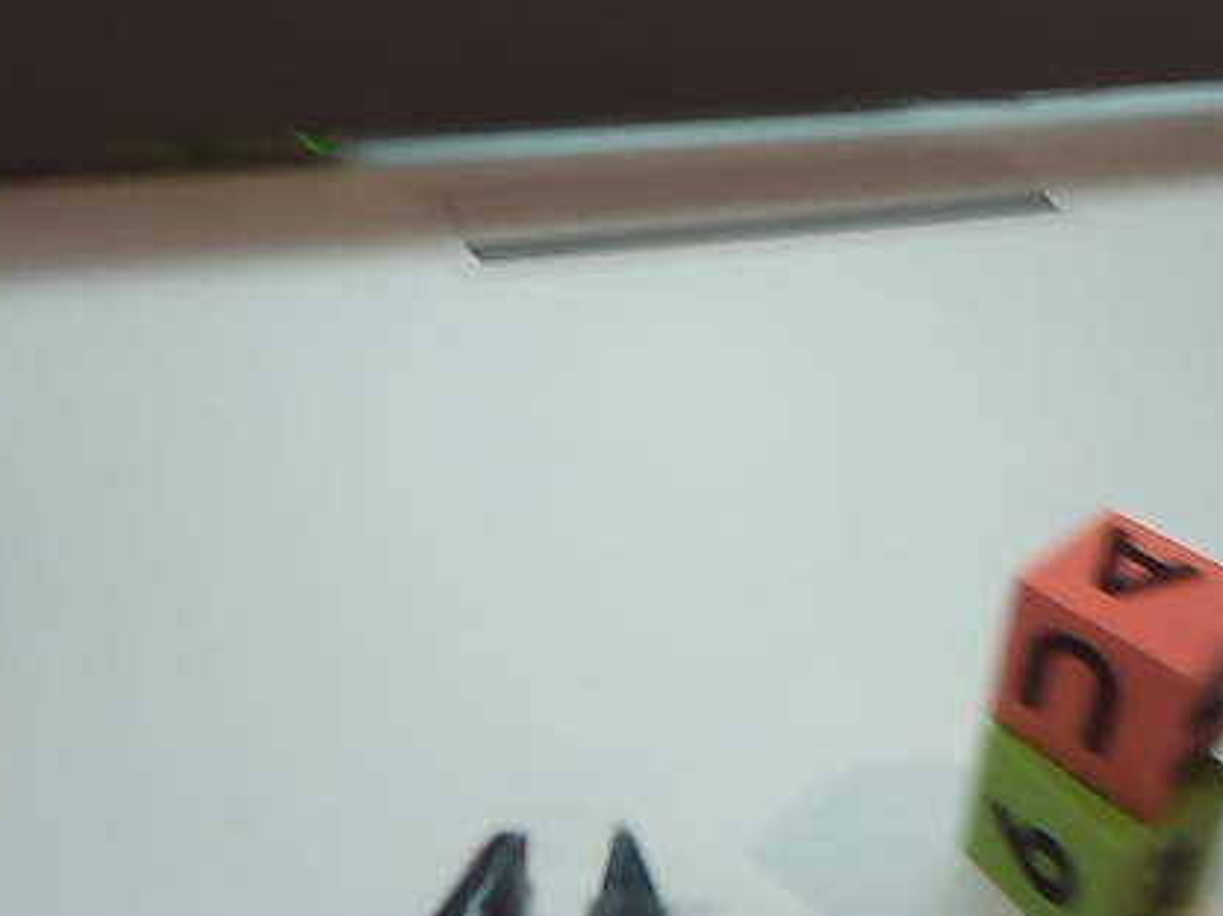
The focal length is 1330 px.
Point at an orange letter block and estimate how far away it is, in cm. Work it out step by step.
Location: (1133, 643)
Endpoints: (1064, 767), (1179, 545)
Span in pixels = √((1179 − 1064)² + (767 − 545)²) = 250 px
Physical span ≈ 6.9 cm
Distance = focal length × physical span / span in pixels = 1330 × 6.9 / 250 = 36.7 cm
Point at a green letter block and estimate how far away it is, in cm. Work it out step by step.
Location: (1088, 870)
Endpoints: (969, 835), (1207, 871)
Span in pixels = √((1207 − 969)² + (871 − 835)²) = 241 px
Physical span ≈ 6.6 cm
Distance = focal length × physical span / span in pixels = 1330 × 6.6 / 241 = 36.4 cm
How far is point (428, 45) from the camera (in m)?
0.754
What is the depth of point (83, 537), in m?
0.487
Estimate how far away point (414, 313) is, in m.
0.645
